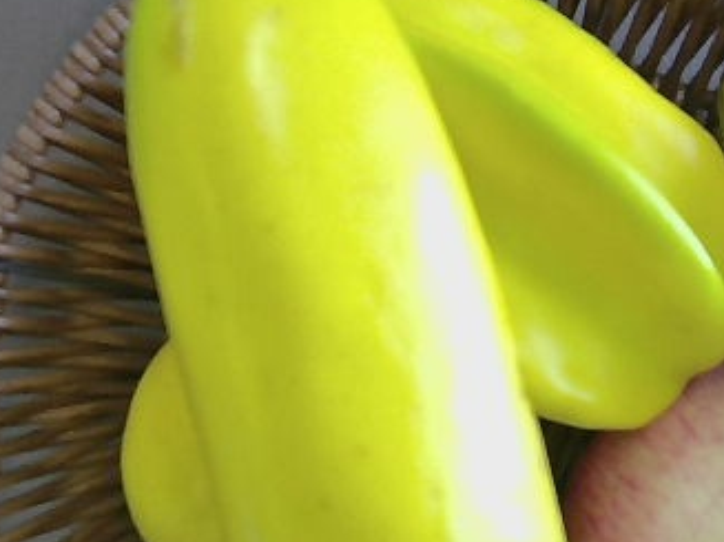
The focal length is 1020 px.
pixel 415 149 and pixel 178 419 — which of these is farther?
pixel 178 419

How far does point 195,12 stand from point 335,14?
1.5 cm

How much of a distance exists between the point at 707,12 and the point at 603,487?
0.326ft

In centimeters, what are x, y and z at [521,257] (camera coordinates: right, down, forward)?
(2.8, -0.2, 17.9)

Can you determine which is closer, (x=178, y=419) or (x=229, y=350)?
(x=229, y=350)

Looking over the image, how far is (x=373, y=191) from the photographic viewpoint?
108 mm

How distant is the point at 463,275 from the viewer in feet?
0.370

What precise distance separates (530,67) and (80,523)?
137mm

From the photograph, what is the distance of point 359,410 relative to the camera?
0.348 feet

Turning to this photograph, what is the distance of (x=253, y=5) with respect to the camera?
0.363 feet

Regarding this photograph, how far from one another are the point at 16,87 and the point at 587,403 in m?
0.149

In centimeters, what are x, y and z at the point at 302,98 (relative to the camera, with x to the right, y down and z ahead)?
(-0.6, -1.8, 10.9)

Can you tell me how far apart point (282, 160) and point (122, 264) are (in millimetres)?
125

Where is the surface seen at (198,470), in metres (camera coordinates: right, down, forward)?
(-0.029, 0.036, 0.182)

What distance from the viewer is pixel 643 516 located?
0.185m

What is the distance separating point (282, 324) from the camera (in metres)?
0.107

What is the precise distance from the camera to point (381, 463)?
10.6cm

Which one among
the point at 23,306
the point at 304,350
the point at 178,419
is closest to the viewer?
the point at 304,350

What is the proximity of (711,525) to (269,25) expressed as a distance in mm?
121

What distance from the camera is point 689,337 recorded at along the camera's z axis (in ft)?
0.602

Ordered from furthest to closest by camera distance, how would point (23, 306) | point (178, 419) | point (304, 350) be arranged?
point (23, 306), point (178, 419), point (304, 350)

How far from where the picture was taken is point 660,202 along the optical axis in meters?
0.174

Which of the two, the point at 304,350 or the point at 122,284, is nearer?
the point at 304,350
